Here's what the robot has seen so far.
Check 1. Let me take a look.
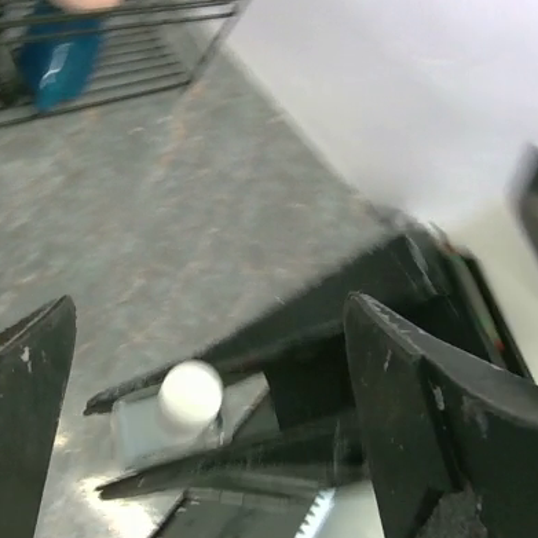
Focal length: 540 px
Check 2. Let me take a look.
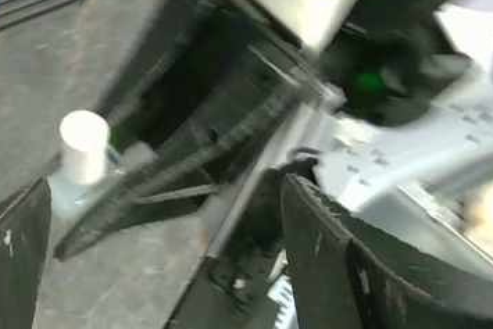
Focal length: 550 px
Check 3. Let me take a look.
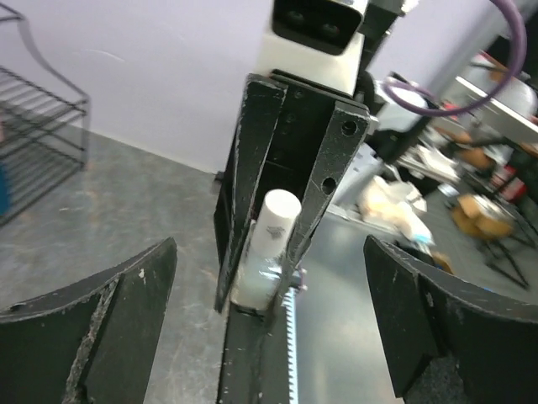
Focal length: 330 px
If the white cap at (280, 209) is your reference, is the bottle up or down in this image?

Down

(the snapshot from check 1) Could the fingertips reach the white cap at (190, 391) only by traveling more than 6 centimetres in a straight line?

No

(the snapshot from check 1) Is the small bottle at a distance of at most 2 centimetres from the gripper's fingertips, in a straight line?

No

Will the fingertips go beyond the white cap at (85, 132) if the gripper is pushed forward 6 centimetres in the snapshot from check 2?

Yes

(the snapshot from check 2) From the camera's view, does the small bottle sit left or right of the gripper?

Left

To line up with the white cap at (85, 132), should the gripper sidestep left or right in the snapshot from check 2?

Left

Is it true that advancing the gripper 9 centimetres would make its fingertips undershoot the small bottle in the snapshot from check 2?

No

